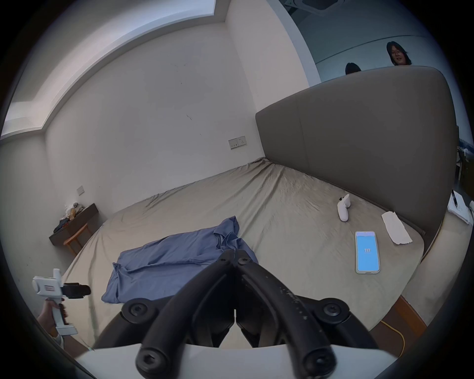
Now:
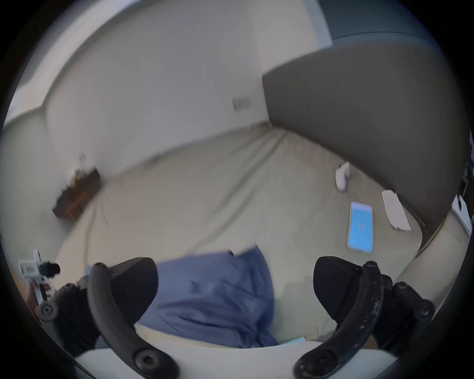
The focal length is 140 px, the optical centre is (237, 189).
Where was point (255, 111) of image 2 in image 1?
[251, 149]
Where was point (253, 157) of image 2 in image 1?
[256, 198]
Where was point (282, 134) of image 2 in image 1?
[280, 170]
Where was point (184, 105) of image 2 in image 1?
[183, 146]
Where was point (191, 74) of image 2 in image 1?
[189, 114]
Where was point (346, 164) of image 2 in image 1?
[346, 196]
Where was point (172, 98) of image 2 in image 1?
[172, 138]
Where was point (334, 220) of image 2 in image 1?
[342, 251]
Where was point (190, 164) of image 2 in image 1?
[193, 207]
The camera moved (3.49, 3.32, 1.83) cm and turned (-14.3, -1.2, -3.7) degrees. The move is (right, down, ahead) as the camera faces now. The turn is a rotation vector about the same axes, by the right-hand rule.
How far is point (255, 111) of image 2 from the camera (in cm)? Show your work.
In image 1: (251, 149)
Lens distortion: too large to triangulate
Depth ≈ 126.2 cm
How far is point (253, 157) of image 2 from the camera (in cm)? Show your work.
In image 1: (256, 198)
Lens distortion: small
Without the rotation = (256, 198) rotated by (14.3, 1.2, 3.7) degrees = (260, 164)
Shift in x = 260 − 253 = 7 px, too small to triangulate
Depth ≈ 71.0 cm
